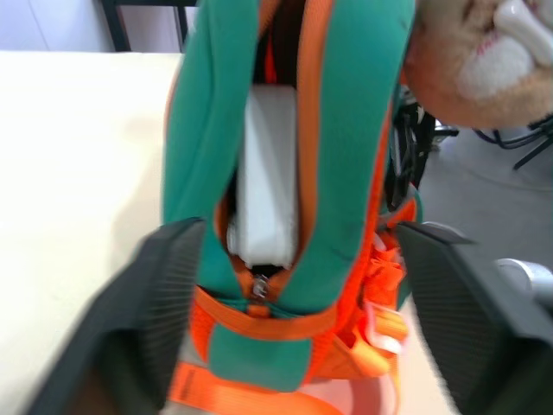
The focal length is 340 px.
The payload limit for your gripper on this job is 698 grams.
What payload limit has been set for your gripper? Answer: 698 grams
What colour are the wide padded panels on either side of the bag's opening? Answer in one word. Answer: Green
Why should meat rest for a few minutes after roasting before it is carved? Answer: Resting helps the meat hold on to its juices, so less runs out when it is cut.
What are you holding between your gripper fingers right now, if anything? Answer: Nothing
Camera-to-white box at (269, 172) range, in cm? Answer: Roughly 12.1 cm.
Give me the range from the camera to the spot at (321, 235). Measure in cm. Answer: 11.9 cm, roughly.
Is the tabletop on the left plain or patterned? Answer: Plain
